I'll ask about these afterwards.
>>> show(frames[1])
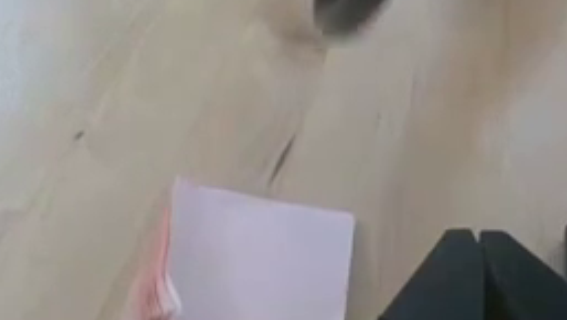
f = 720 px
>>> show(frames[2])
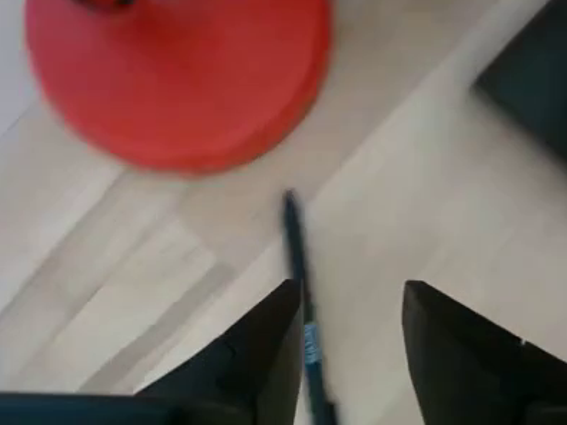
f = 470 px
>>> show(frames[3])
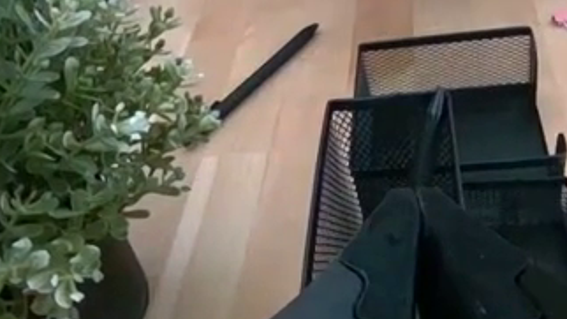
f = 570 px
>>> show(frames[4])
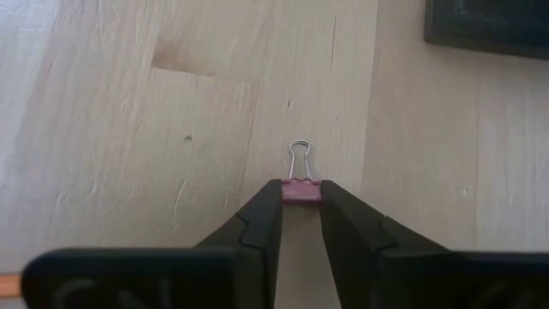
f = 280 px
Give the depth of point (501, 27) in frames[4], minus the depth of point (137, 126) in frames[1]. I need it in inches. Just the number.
-8.7
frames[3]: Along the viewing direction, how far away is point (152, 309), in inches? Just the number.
12.6
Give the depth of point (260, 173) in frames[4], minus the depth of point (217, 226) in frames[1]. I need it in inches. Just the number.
-6.9
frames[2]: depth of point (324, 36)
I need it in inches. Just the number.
8.2
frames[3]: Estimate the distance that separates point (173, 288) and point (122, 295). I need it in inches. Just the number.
1.3
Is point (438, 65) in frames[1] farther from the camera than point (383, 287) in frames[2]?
yes
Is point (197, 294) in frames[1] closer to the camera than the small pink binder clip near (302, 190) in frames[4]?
no
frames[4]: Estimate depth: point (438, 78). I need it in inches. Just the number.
4.6
